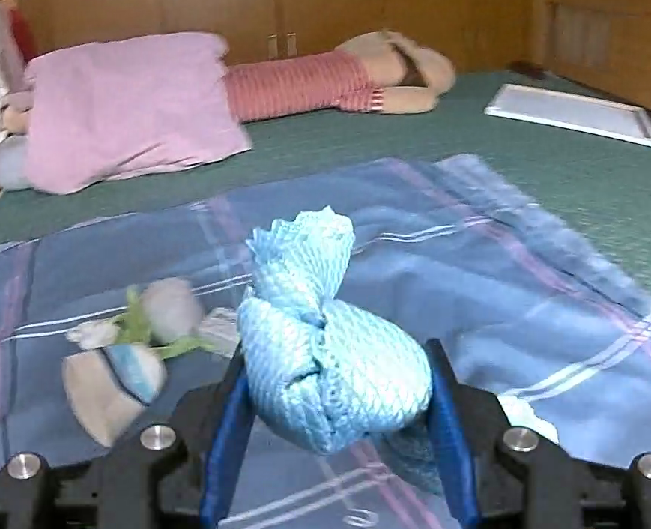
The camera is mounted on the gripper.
farther from lens, the point at (320, 66) or the point at (203, 401)	The point at (320, 66)
farther from lens, the point at (562, 431) or the point at (473, 306)	The point at (473, 306)
farther from lens, the point at (219, 480) or the point at (500, 58)	The point at (500, 58)
camera-to-point at (392, 85) distance	1172 millimeters
estimated 3D distance, the point at (500, 58) to the point at (203, 401)	1917 millimeters
